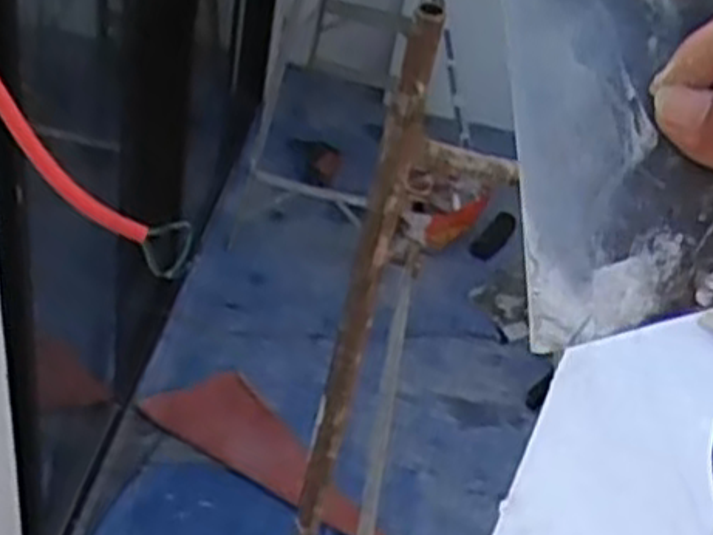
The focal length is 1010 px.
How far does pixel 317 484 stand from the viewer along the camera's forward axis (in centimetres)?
175.8

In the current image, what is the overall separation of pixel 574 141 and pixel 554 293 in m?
0.055

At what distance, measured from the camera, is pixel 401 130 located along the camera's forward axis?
1215 millimetres

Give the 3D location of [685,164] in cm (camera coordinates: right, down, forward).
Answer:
(11.5, -3.6, 34.8)

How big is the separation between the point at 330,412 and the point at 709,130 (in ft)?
4.391

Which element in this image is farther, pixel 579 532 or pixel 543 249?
pixel 579 532

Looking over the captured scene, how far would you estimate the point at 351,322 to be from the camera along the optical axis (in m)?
1.484

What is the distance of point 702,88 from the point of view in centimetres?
34.2

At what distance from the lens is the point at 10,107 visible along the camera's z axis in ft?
4.079

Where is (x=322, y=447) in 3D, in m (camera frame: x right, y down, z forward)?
(-0.055, 0.295, 1.683)

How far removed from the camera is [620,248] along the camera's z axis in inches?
13.68

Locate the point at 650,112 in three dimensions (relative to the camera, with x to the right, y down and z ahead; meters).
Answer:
(0.103, -0.054, 0.347)

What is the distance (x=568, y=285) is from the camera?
0.349 meters

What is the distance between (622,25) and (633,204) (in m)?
0.067

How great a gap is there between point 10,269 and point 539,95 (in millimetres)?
1534

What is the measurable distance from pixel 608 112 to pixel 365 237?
1045 mm

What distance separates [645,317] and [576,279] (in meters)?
0.027

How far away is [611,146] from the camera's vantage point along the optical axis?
1.163 ft

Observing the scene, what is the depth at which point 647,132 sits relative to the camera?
1.148 feet

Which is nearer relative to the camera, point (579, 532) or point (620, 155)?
point (620, 155)
